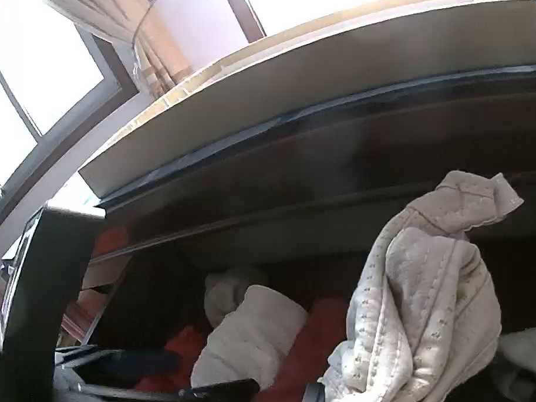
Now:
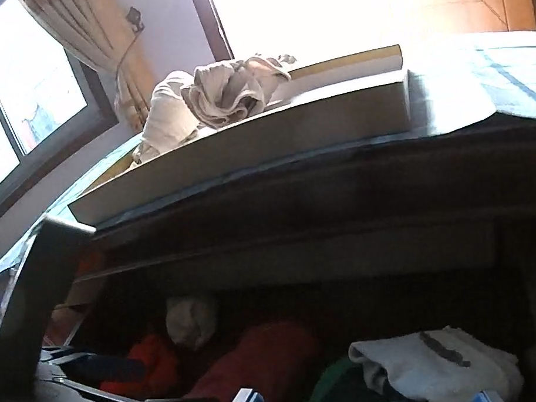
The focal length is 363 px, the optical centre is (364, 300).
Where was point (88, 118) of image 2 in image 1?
[107, 90]
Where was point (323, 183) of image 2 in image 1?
[438, 121]
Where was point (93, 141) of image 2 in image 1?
[114, 112]
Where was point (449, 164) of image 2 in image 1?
out of view
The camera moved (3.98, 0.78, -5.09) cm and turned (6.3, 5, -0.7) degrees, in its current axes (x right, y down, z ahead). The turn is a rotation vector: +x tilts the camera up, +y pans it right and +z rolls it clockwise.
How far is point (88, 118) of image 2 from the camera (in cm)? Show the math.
Match in image 1: (107, 90)
Lens distortion: too large to triangulate
Estimated depth ≈ 112.1 cm
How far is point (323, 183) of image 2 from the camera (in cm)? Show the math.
Match in image 1: (438, 121)
Lens distortion: too large to triangulate
Estimated depth ≈ 18.6 cm
